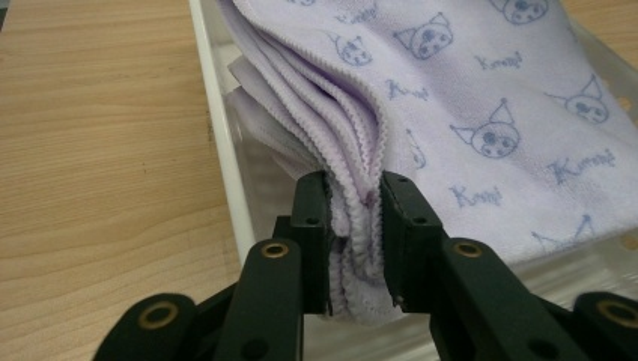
From where this photo was taken, how far away is the spot at pixel (518, 158)?
The camera is 15.5 centimeters from the spot at pixel (518, 158).
Camera-wise, the towel near (482, 97) or the spot at pixel (107, 218), which is closer?
That would be the towel near (482, 97).
What distance is there between the spot at pixel (518, 158) and the towel near (482, 97)?
Best guess: 3.5 centimeters.
Depth-wise, which is further back, the spot at pixel (474, 277) or the spot at pixel (404, 72)?
That would be the spot at pixel (404, 72).
What depth would a depth sensor at the camera report for the spot at pixel (443, 235)?
The camera is 7.6 centimeters from the spot at pixel (443, 235).
From where this photo was taken, how far away is the spot at pixel (208, 289)?
About 17.4 centimeters.
distance camera the spot at pixel (522, 169)
It's roughly 15.3 centimeters from the lens.
